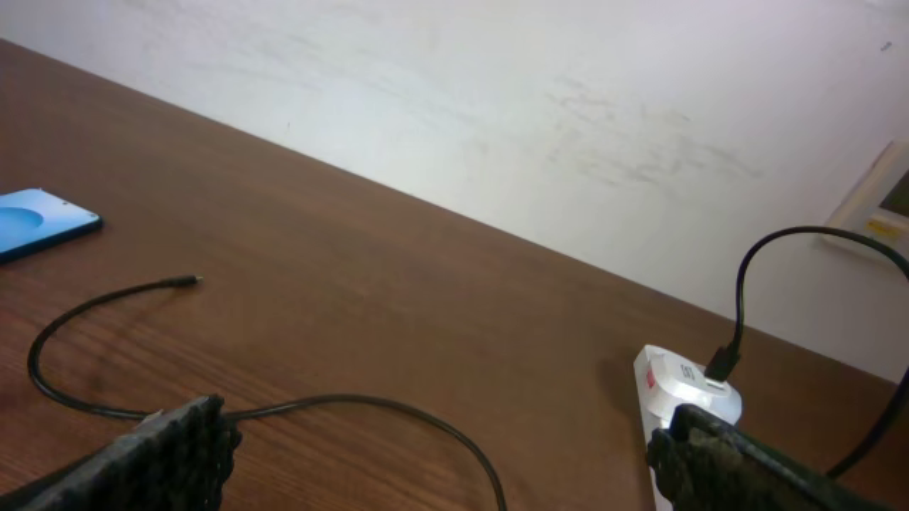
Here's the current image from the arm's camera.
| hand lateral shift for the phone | 0.32 m left |
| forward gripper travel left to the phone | 0.26 m |
